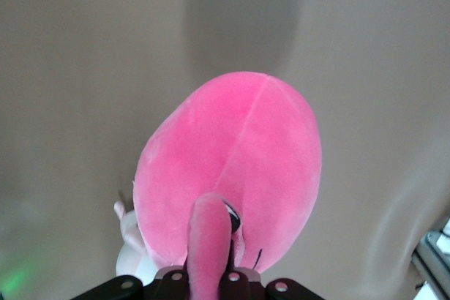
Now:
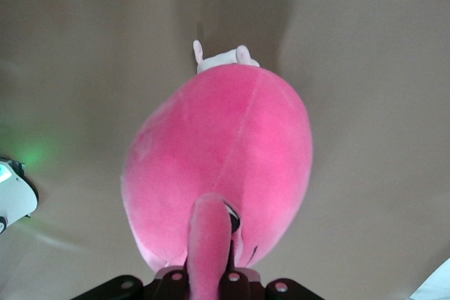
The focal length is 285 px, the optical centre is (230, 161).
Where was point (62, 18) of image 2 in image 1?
[23, 192]
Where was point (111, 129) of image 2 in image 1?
[71, 262]
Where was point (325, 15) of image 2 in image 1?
hidden
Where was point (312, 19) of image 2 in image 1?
hidden
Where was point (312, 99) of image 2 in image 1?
hidden
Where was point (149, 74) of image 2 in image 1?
[92, 222]
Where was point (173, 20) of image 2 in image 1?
[101, 187]
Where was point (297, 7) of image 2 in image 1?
hidden
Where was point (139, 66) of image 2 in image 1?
[83, 218]
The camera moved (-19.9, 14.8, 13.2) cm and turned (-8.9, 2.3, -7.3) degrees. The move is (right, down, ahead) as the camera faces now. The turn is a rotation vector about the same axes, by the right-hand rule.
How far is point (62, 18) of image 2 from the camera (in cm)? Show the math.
Same point in image 1: (23, 192)
Lens distortion: small
With the camera's turn undone = (23, 192) rotated by (8.9, -2.3, 7.3) degrees = (5, 120)
Parallax in y = 120 − 18 = 102 px
Pixels from centre = 120 − 161 = -41 px
Depth = (focal length × move down − pixels from centre × move ahead) / parallax = (285 × 14.8 − (-41) × 13.2) / 102 = (4218 − (-541.2)) / 102 = 4759.2 / 102 = 46.7 cm
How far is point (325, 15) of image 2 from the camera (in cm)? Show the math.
Same point in image 1: hidden, so can't triangulate
Depth ≈ 40.2 cm
